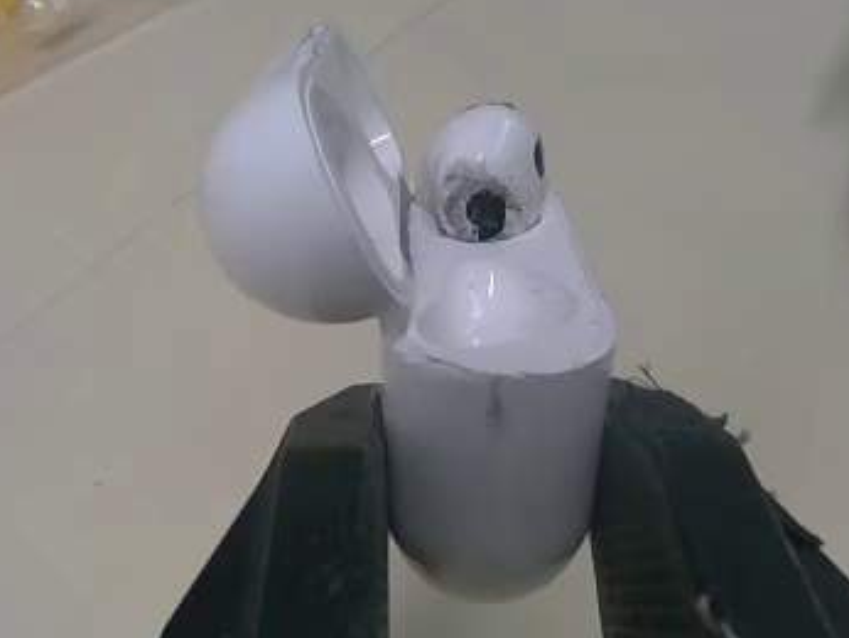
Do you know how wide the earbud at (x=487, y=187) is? About 11 mm, judging by the image.
